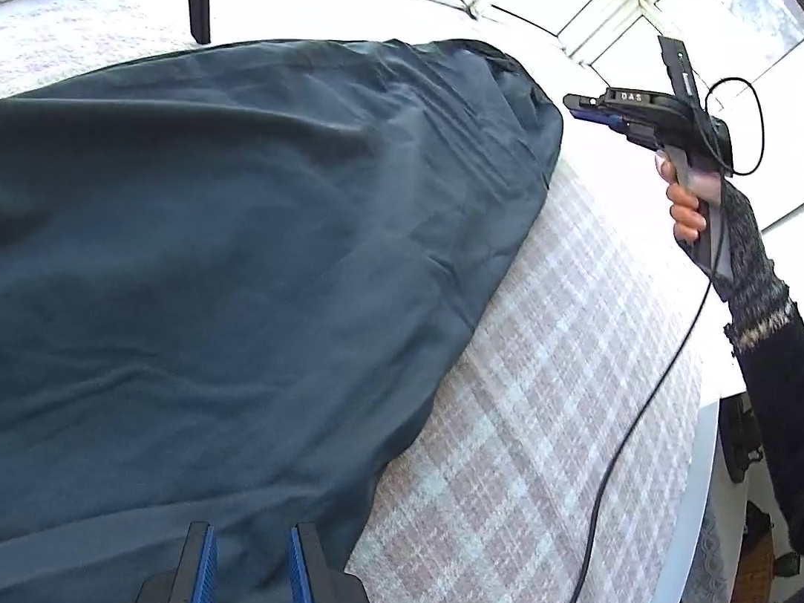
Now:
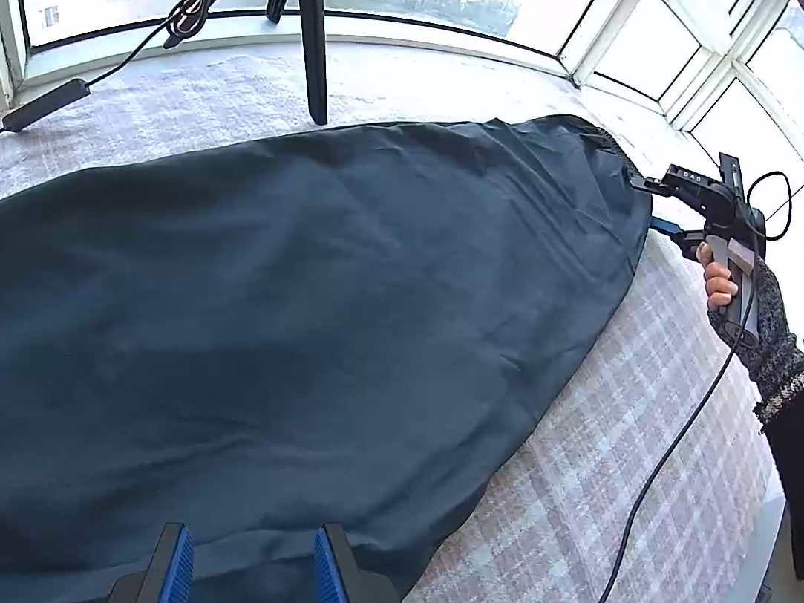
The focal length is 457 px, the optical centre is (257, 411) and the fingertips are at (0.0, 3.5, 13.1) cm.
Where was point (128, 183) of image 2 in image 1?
out of view
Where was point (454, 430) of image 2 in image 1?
[384, 346]
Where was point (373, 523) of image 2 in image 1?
[304, 466]
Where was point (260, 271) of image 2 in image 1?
[149, 194]
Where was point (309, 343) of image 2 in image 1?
[210, 262]
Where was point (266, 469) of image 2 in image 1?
[171, 410]
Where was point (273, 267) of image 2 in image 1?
[164, 189]
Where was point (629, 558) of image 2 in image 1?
[584, 470]
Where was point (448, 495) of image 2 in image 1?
[385, 420]
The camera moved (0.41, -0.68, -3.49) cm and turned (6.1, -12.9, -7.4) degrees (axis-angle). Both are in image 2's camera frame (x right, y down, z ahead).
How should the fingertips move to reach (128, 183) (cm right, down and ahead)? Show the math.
Same point in image 1: out of view, so can't triangulate
Depth by eye ≈ 22.6 cm
Right of the camera ≈ -7.2 cm
Down from the camera ≈ -12.8 cm
Offset = (right, down, depth) − fingertips = (-7.2, -12.8, 22.6) − (0.0, 3.5, 13.1) = (-7.2, -16.3, 9.5) cm
Between the fingers? no
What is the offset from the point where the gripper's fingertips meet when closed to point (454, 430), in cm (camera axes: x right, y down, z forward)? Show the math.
Same point in image 1: (384, 346)
Lens distortion: too large to triangulate
Depth by eye ≈ 21.6 cm
Right of the camera ≈ 10.0 cm
Down from the camera ≈ 1.0 cm
Offset = (right, down, depth) − fingertips = (10.0, 1.0, 21.6) − (0.0, 3.5, 13.1) = (10.0, -2.5, 8.5) cm
Between the fingers? no
